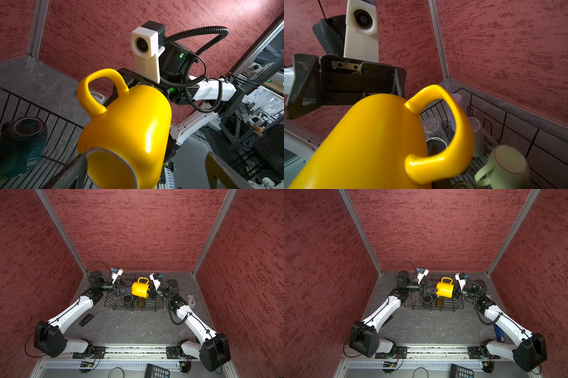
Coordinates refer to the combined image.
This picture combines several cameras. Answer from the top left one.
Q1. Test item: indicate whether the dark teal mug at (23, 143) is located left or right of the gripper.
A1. left

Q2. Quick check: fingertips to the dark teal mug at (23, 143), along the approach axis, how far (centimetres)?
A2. 11.2

